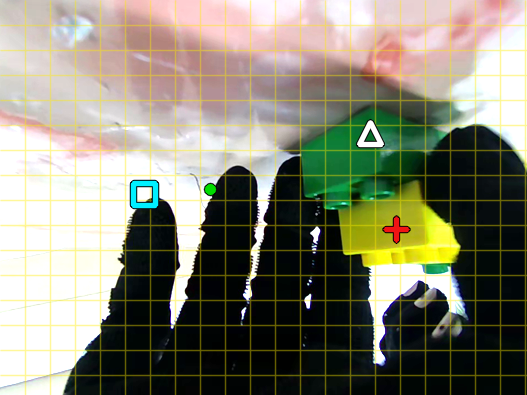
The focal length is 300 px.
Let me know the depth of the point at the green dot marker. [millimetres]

163 mm

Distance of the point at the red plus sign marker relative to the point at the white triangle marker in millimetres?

28 mm

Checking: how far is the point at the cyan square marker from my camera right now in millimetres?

169 mm

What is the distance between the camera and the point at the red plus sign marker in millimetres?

83 mm

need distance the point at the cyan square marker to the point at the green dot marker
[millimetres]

38 mm

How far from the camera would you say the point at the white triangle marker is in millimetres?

78 mm

